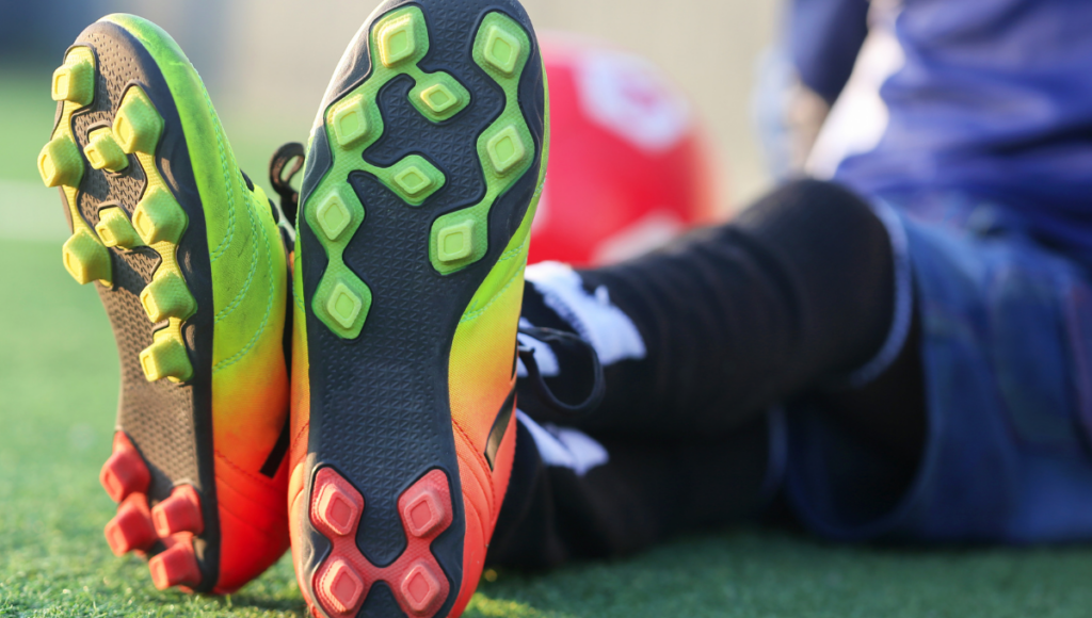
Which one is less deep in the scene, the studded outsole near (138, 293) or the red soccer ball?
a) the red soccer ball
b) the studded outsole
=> b
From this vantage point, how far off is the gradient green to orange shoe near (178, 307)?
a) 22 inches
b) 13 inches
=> a
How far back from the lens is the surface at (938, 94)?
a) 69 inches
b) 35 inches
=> b
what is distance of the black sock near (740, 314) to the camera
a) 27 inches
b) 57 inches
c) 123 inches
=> a
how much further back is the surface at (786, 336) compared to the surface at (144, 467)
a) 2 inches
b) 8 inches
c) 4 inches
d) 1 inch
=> c
